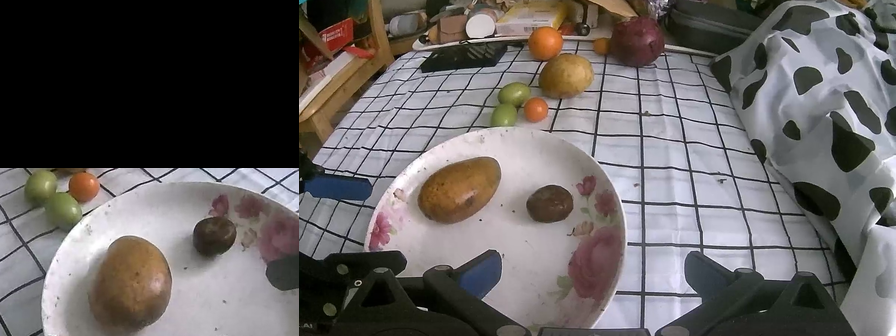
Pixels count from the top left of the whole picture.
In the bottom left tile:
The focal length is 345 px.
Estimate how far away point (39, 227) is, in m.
0.293
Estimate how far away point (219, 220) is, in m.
0.250
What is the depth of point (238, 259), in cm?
25.3
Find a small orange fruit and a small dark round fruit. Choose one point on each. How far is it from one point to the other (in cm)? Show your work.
Small orange fruit: at (83, 186), depth ~ 30.1 cm
Small dark round fruit: at (215, 235), depth ~ 24.3 cm
Gap in the image plane ~ 11.5 cm
Depth gap = 30.1 - 24.3 = 5.8 cm
Distance = sqrt(gap in the image plane**2 + depth gap**2) = sqrt(11.5**2 + 5.8**2) = 12.9 cm
